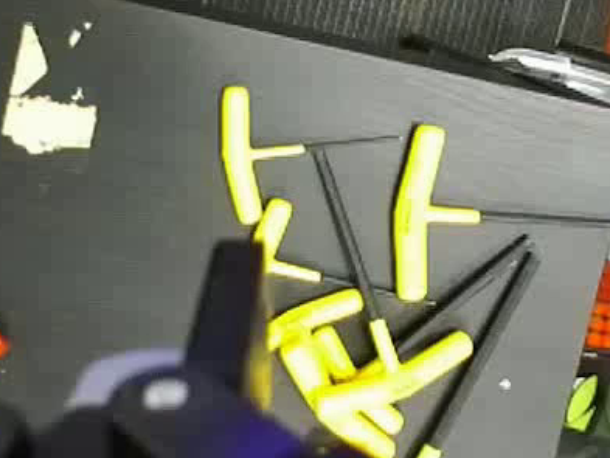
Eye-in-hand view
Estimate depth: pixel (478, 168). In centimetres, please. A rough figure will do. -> 68 centimetres
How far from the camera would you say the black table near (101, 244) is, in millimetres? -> 679 millimetres
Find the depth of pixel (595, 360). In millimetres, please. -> 1371 millimetres
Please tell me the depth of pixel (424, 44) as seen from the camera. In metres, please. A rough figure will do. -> 1.44 metres
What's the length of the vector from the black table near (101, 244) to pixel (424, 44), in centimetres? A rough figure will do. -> 85 centimetres
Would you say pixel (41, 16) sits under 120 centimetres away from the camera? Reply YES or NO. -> YES
